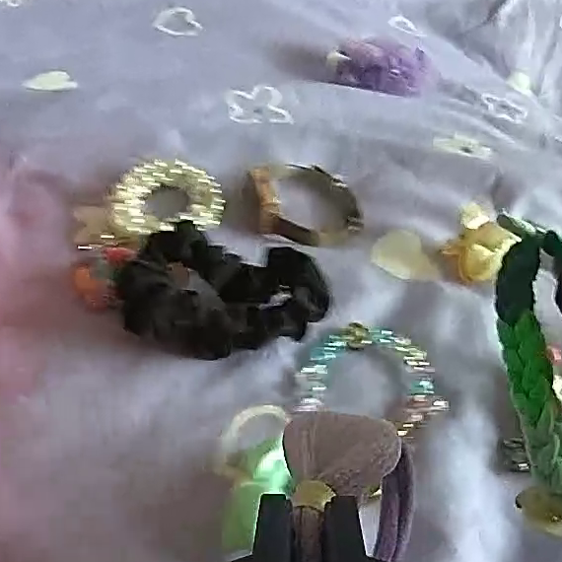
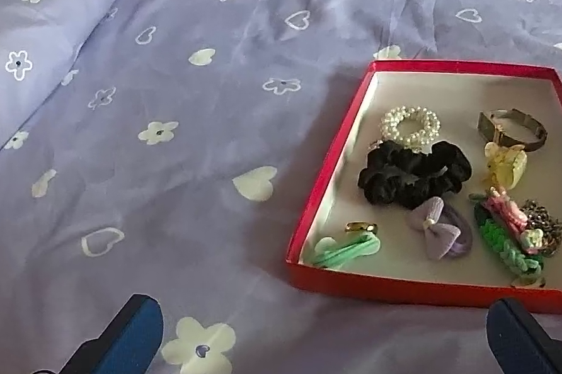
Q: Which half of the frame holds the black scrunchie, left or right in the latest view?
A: Right
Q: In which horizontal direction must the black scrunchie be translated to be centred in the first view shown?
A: Right
